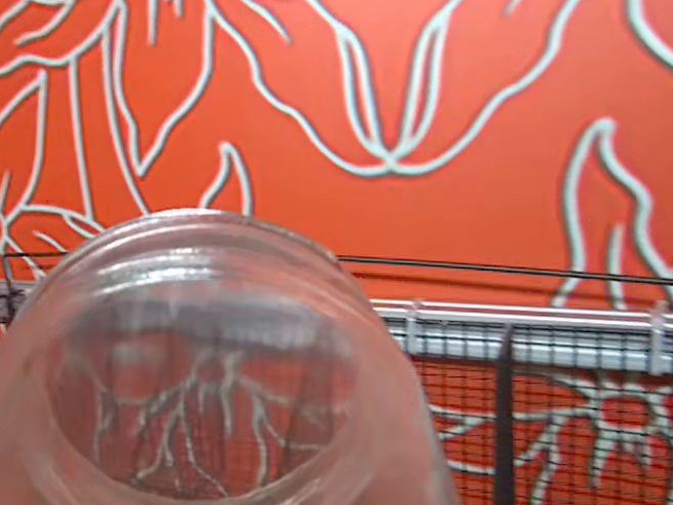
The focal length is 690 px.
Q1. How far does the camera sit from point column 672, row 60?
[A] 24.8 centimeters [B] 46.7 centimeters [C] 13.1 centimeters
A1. [B]

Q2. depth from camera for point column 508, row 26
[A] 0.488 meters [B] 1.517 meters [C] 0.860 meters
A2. [A]

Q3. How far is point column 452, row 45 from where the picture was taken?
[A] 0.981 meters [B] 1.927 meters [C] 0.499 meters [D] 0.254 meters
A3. [C]

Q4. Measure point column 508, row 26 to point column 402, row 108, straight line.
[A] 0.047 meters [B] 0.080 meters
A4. [B]

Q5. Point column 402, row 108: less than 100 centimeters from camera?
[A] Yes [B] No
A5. [A]

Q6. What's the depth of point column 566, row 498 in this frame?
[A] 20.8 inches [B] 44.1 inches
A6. [A]

